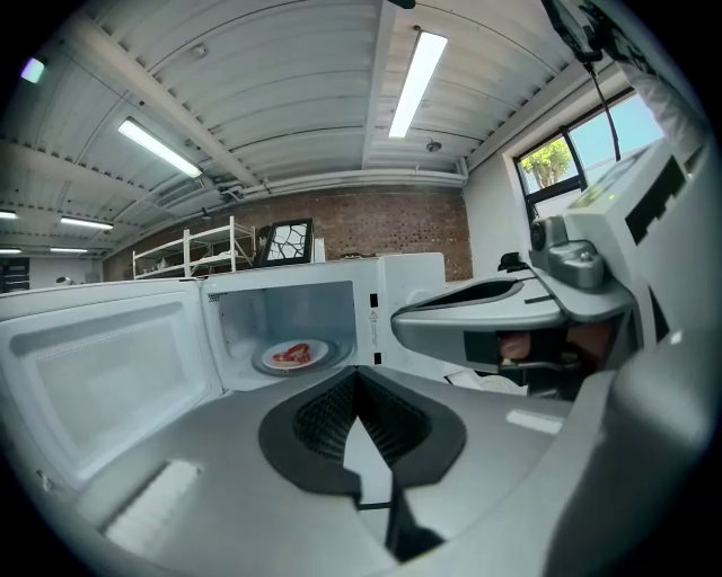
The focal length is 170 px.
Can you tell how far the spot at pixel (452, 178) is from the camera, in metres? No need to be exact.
2.22 m
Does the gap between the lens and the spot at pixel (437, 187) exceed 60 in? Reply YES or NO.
YES
